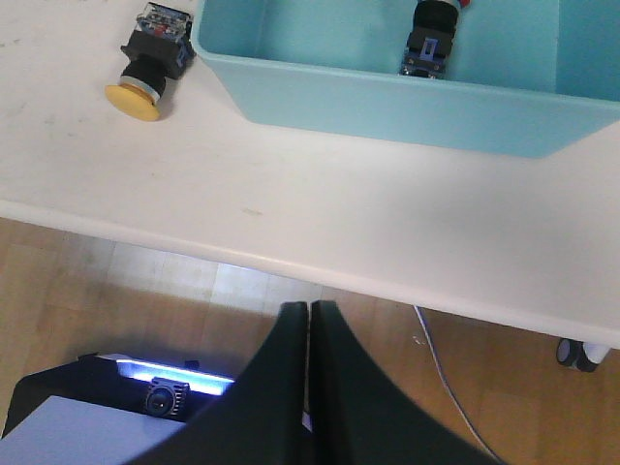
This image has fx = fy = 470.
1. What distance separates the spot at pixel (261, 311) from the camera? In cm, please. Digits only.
109.6
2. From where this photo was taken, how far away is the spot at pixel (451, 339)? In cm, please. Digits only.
107.6
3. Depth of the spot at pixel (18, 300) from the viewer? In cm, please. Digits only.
111.0
